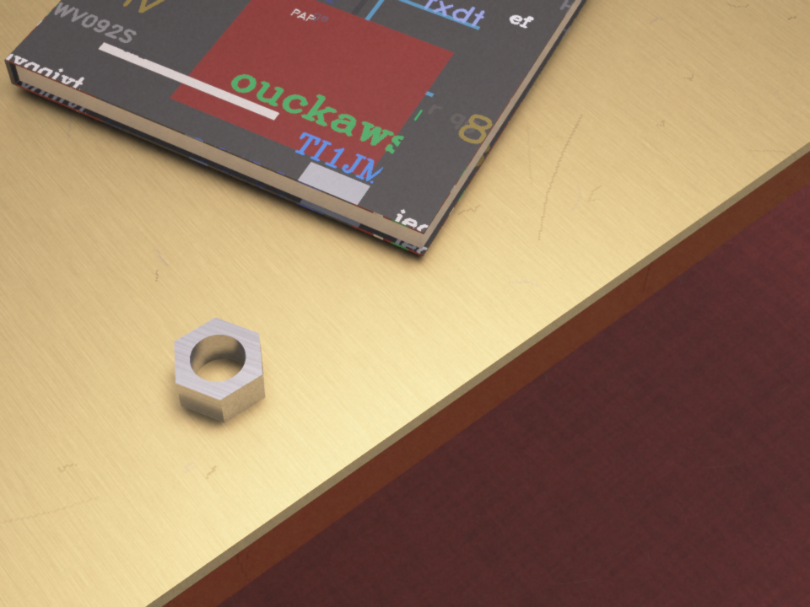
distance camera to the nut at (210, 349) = 0.44 m
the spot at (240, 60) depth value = 0.50 m
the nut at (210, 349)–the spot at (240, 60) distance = 0.11 m
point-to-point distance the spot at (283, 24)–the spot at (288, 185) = 0.07 m
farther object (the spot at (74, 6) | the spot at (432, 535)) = The spot at (432, 535)
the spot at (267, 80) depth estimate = 0.49 m
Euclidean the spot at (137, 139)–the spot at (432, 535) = 0.66 m
